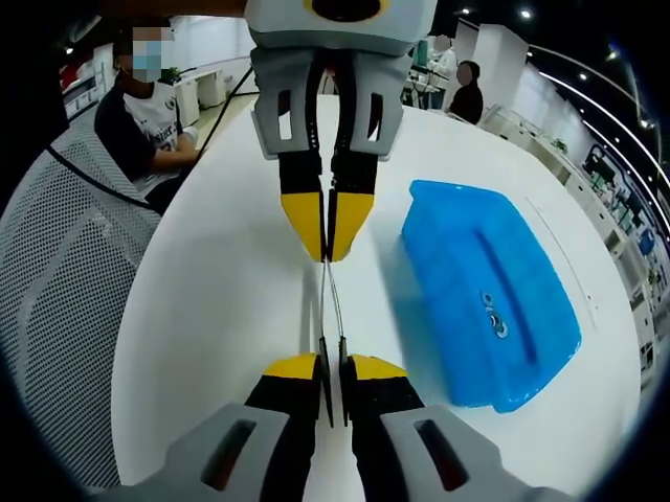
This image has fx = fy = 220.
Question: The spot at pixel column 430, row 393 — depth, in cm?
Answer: 11.2 centimeters, roughly.

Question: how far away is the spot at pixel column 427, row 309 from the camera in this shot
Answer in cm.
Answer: The depth is 14.7 centimeters.

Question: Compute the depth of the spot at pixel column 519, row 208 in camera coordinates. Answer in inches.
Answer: I'd say 10.7 inches.

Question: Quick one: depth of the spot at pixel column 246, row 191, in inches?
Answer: It's roughly 8.3 inches from the lens.

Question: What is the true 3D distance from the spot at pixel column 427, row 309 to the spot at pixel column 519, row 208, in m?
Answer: Somewhere around 0.294 meters.

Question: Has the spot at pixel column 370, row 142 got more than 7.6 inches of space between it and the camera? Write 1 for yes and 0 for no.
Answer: 0

